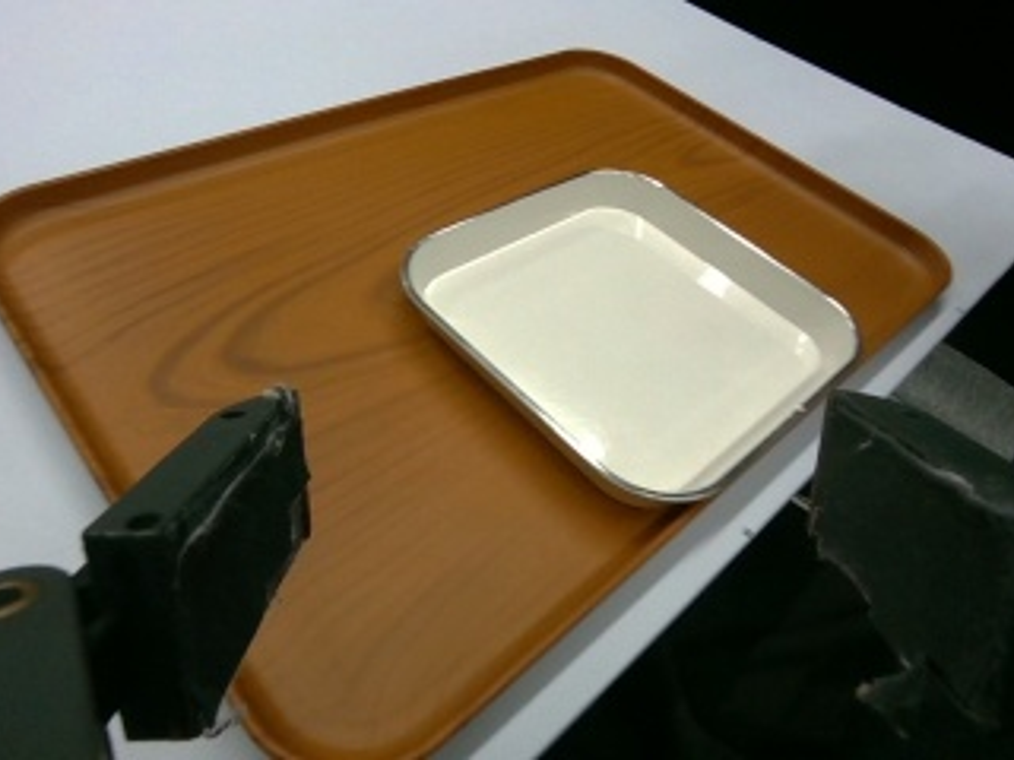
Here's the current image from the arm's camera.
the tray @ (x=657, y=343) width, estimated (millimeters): 152
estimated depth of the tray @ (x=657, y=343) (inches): 11.5
